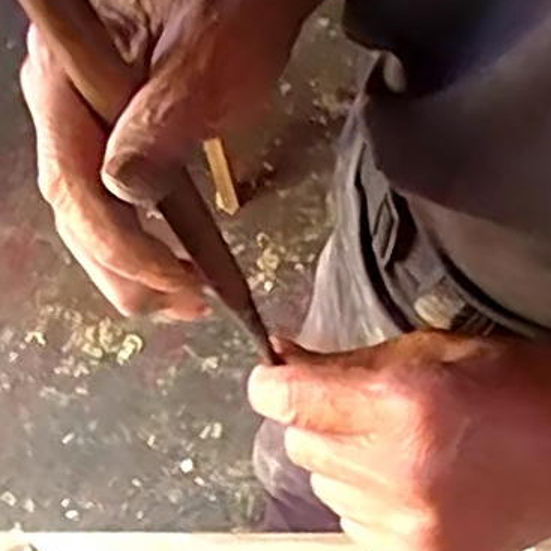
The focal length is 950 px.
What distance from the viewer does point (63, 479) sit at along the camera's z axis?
4.940 feet

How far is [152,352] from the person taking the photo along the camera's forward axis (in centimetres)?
167.7

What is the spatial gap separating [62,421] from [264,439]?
0.743m

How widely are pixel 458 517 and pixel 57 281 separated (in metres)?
1.551

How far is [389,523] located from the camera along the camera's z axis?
32.6 cm

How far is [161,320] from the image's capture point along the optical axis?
1728mm

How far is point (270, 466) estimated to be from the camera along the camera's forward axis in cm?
92.3

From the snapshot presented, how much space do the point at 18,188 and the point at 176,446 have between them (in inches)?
27.58

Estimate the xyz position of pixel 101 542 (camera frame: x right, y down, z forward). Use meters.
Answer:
(-0.082, 0.126, 0.435)

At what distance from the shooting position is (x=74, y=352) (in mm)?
1687

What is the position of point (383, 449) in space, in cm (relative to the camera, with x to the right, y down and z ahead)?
(3.6, 5.9, 31.6)

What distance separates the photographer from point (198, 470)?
5.002ft

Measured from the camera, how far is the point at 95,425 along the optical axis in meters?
1.576

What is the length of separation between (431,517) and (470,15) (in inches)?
6.47

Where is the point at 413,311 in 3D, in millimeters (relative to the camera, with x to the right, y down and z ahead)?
(61, 17, 423)

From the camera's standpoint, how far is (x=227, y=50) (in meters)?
0.314
